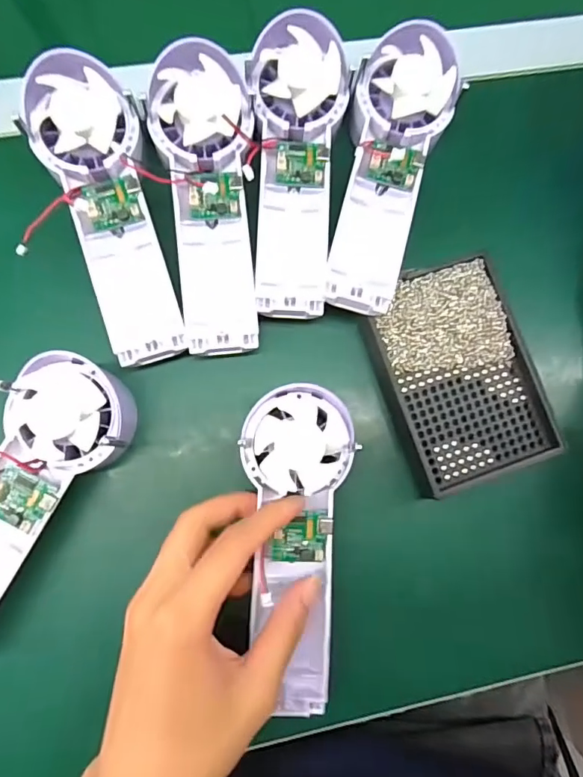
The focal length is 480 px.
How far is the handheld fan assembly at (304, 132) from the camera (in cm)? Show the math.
Edge pixels: (300, 9), (300, 320)
Physical span ≈ 18.6 cm
Apparent span = 320 − 9 = 311 px
Distance from the camera = focal length × physical span / apparent span = 480 × 18.6 / 311 = 28.7 cm
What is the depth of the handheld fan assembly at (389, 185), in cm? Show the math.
Edge pixels: (430, 20), (333, 306)
Physical span ≈ 18.3 cm
Apparent span = √((430 − 333)² + (306 − 20)²) = 302 px
Distance from the camera = focal length × physical span / apparent span = 480 × 18.3 / 302 = 29.1 cm
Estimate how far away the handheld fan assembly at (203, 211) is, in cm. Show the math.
Edge pixels: (197, 37), (207, 356)
Physical span ≈ 19.2 cm
Apparent span = √((207 − 197)² + (356 − 37)²) = 319 px
Distance from the camera = focal length × physical span / apparent span = 480 × 19.2 / 319 = 28.9 cm
